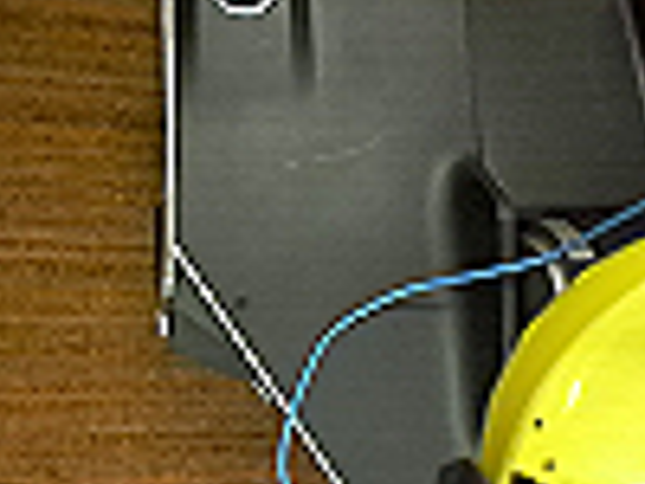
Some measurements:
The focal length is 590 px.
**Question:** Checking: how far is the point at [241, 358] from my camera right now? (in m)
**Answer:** approximately 0.415 m

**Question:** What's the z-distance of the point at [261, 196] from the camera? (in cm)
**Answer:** approximately 42.3 cm

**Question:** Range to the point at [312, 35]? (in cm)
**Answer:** approximately 44.2 cm

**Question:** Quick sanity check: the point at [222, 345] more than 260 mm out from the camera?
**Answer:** yes

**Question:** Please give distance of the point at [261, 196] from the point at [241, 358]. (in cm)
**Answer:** approximately 11.4 cm

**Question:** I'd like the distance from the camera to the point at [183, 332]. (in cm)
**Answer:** approximately 41.9 cm

